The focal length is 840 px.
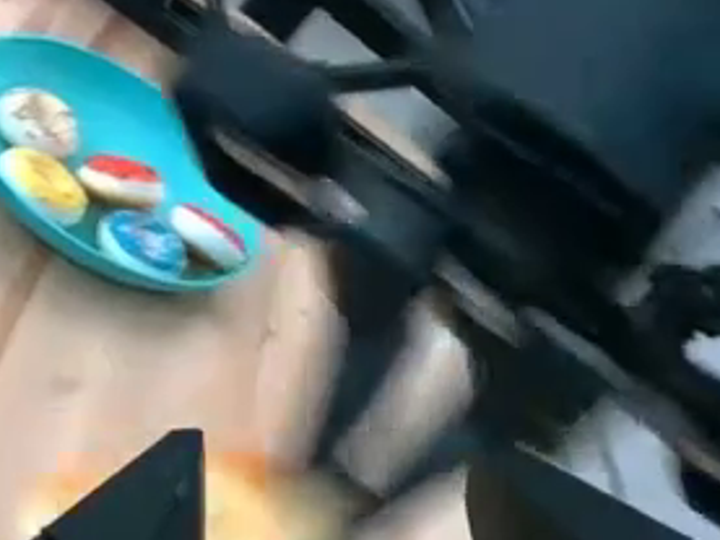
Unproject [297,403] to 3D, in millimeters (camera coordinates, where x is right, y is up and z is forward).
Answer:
(-37, -79, 490)

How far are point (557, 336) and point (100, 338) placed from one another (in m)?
0.281

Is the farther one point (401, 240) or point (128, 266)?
point (128, 266)

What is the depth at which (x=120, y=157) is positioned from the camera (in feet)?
1.566

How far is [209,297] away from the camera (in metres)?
0.501

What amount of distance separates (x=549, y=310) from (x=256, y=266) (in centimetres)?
38.3

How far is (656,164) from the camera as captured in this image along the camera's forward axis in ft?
0.566

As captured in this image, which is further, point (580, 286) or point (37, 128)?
point (37, 128)

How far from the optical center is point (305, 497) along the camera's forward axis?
0.614 ft

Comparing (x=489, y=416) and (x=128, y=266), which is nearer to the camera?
(x=489, y=416)

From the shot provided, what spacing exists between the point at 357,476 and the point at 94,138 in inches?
15.17

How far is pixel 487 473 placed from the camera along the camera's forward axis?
0.334ft

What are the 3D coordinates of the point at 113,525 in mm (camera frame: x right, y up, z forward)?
(-23, -23, 74)

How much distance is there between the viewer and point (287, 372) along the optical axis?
50.4 centimetres

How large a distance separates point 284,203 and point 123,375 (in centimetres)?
21.7

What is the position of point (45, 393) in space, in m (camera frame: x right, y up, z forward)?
(-0.142, -0.055, 0.364)

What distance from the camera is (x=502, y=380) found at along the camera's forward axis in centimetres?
19.1

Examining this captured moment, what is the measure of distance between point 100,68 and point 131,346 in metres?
0.218

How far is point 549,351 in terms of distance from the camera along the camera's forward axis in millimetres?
193

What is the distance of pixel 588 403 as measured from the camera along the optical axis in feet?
0.618

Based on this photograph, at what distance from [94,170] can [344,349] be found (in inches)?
12.12
